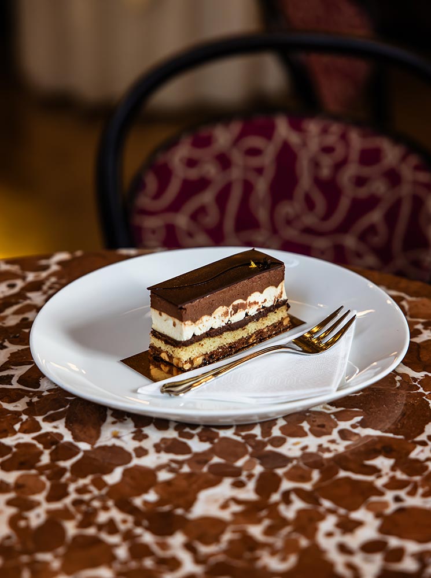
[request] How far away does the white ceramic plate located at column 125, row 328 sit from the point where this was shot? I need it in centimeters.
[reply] 69cm or so.
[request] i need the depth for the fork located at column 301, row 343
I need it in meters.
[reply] The depth is 0.66m.
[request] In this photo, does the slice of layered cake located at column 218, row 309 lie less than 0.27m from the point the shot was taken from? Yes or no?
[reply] no
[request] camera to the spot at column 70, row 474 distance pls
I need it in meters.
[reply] Maybe 0.56m.
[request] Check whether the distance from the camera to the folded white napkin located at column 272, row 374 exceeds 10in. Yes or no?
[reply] yes
